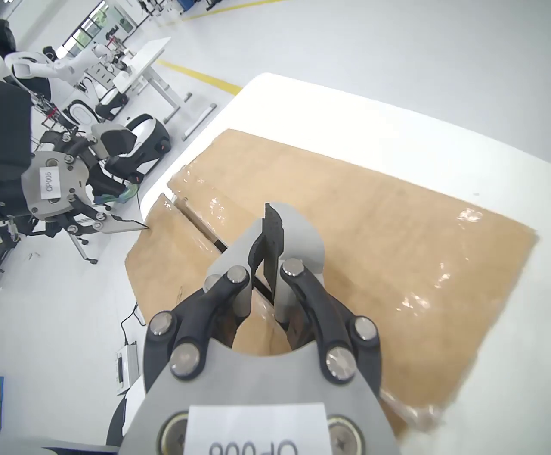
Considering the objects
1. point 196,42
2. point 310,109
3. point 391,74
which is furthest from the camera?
point 196,42

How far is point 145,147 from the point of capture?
1864 millimetres

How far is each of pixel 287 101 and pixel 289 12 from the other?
8.196ft

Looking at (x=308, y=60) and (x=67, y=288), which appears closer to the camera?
(x=308, y=60)

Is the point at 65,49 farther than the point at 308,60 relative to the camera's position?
Yes

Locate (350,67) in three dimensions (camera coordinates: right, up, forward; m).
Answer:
(0.536, 1.002, 1.352)

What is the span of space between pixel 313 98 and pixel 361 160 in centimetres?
22.9

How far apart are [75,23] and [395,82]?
7738 millimetres

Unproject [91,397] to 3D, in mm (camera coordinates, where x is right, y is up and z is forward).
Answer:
(-1171, -1189, 1206)

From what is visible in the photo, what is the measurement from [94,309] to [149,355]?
2.152 metres

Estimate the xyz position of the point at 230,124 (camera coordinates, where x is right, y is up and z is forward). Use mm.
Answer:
(-118, 270, 607)

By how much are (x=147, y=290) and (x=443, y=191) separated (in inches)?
15.59

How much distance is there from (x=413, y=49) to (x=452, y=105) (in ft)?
1.752

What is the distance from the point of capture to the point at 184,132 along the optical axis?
2061 millimetres

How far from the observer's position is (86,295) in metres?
1.704

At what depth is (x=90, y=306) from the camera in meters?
1.605

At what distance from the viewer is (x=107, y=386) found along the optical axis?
1186 mm

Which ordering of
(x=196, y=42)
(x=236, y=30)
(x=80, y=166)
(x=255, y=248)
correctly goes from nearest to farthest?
1. (x=255, y=248)
2. (x=80, y=166)
3. (x=236, y=30)
4. (x=196, y=42)

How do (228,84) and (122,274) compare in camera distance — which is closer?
(122,274)

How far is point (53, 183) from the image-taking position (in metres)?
0.216

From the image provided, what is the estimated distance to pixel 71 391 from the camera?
1.311m

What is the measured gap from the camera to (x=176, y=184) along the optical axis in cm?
27.0

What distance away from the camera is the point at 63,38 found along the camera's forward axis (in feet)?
14.648
